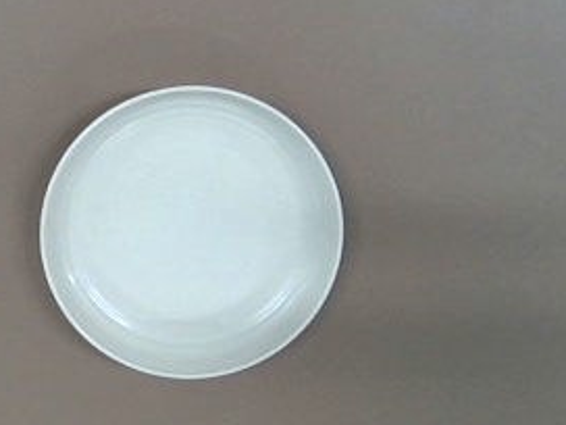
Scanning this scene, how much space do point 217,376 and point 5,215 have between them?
0.595ft

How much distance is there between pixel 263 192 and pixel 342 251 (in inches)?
2.77

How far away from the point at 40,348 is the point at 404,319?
10.13 inches

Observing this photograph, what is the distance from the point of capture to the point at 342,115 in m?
0.549

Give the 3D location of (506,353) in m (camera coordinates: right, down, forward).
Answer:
(0.156, 0.100, 0.610)

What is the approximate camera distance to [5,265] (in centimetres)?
53.2

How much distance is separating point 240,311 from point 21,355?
0.157 meters

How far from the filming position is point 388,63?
546 millimetres

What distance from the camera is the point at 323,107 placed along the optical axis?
0.545m

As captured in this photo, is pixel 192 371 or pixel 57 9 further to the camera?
pixel 192 371

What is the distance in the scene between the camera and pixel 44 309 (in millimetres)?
544

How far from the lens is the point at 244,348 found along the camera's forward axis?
0.560m

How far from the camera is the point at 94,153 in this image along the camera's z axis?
0.514 meters

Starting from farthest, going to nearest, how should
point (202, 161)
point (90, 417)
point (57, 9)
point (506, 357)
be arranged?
point (506, 357), point (90, 417), point (202, 161), point (57, 9)

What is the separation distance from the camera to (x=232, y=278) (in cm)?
55.8

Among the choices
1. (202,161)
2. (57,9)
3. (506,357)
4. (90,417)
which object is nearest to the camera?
(57,9)

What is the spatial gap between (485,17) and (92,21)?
25.6 centimetres

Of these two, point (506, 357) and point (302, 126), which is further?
point (506, 357)

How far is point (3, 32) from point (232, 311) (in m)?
0.243

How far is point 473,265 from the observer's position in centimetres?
59.0

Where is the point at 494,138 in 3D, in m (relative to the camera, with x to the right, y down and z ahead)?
(0.139, -0.050, 0.571)

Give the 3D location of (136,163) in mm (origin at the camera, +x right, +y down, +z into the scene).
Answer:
(-97, -32, 527)

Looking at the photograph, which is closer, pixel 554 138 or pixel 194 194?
pixel 194 194
